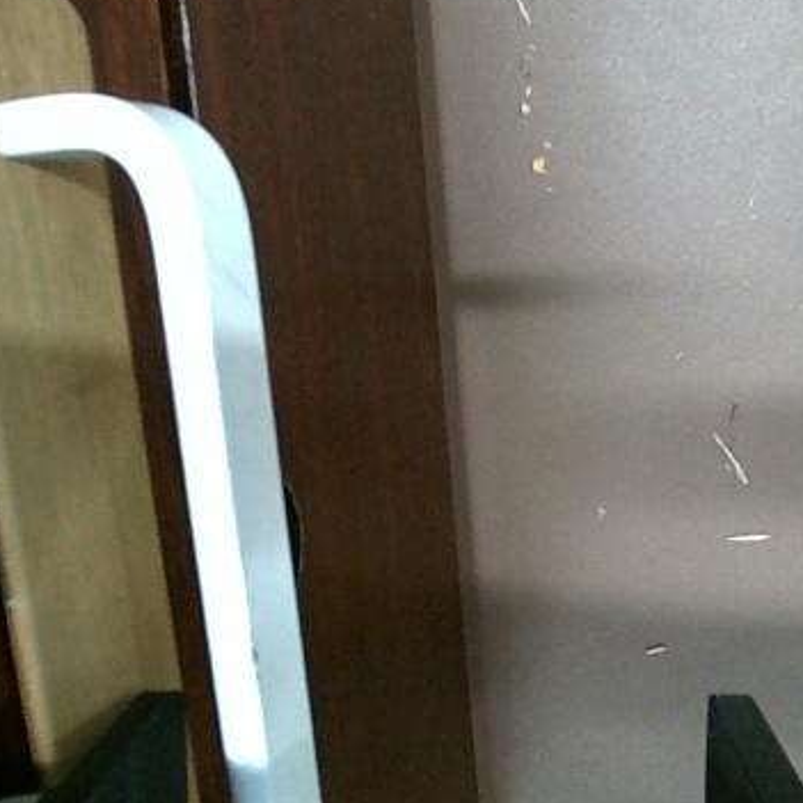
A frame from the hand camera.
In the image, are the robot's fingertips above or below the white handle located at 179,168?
below

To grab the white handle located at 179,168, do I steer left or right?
left

